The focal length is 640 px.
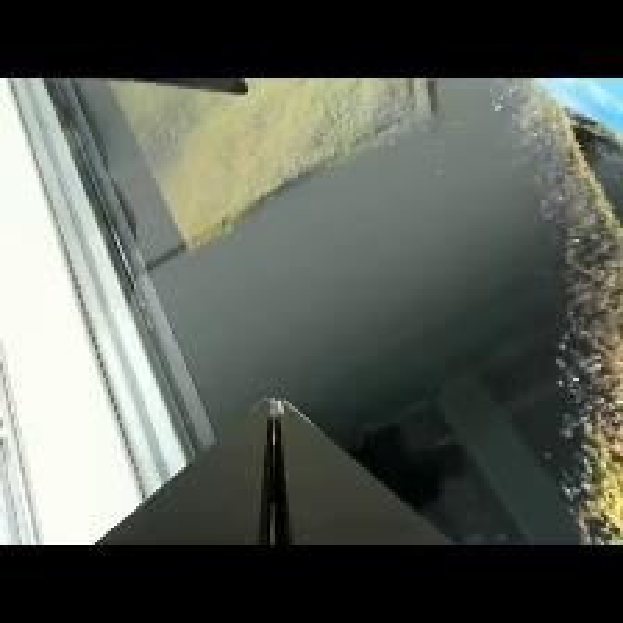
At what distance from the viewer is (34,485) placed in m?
0.517

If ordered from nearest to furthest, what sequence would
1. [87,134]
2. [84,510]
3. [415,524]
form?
1. [415,524]
2. [84,510]
3. [87,134]

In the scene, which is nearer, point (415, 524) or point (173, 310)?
point (415, 524)

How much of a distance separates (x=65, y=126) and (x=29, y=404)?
1.181 feet

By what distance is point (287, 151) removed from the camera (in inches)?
23.34

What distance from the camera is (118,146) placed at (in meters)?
0.691

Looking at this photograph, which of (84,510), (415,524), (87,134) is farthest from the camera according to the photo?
(87,134)

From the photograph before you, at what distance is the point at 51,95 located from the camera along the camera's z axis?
78.6 centimetres

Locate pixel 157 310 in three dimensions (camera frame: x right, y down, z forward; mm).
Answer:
(-99, -32, 559)

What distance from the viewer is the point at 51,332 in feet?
1.944

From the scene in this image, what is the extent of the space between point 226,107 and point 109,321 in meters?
0.257

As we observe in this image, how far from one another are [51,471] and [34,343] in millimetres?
134

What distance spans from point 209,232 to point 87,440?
0.213 meters

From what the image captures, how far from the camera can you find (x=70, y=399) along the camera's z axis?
1.798ft

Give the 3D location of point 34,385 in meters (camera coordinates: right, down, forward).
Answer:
(-0.210, 0.035, 0.568)

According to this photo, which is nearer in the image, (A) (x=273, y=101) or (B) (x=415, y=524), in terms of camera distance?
(B) (x=415, y=524)

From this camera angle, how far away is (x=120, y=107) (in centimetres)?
72.4

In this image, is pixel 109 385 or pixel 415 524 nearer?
pixel 415 524

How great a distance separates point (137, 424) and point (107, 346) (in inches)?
3.58

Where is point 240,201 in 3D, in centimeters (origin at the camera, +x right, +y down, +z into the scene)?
(-2.7, -13.3, 58.4)

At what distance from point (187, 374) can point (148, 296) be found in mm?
98

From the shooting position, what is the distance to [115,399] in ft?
1.766

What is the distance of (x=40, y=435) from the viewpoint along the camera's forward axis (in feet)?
1.771
